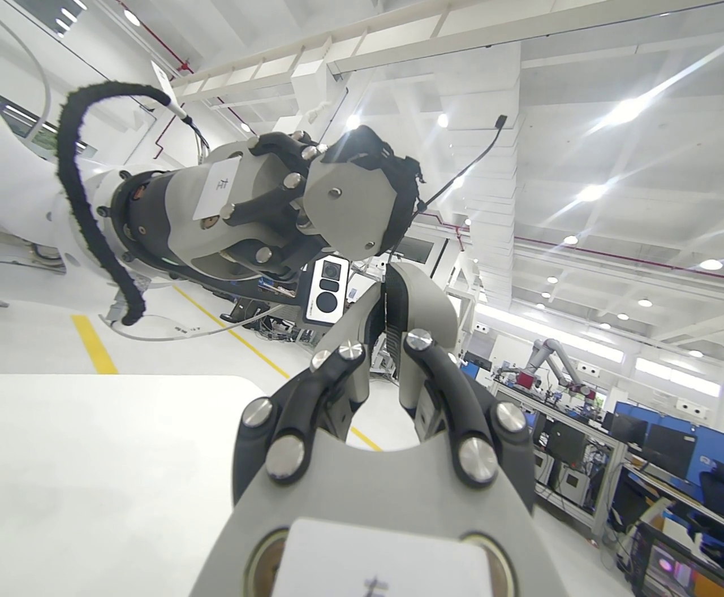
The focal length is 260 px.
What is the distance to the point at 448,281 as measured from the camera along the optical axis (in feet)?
22.197

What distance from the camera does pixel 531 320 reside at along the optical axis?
620.9 cm

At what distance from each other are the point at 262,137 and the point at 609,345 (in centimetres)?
744.9

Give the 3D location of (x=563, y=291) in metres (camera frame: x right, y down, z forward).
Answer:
(4.299, 0.300, 6.029)

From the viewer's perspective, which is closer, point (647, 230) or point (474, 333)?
point (647, 230)

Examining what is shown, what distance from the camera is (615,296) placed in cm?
543.3

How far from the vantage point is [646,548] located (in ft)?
6.125

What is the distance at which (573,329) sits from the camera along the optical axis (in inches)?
229.09

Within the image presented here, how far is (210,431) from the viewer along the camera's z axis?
487 millimetres

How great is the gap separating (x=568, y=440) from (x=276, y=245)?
3.805 metres

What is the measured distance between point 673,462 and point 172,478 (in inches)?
141.71

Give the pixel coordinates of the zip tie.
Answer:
[464,172]

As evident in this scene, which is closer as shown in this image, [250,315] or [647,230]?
[250,315]

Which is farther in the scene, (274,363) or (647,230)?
(647,230)

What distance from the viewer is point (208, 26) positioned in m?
4.802

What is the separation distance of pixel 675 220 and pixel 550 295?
2632mm

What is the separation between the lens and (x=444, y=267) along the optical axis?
6.817 meters

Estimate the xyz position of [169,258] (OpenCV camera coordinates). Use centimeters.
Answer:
(-12.4, -1.2, 14.7)
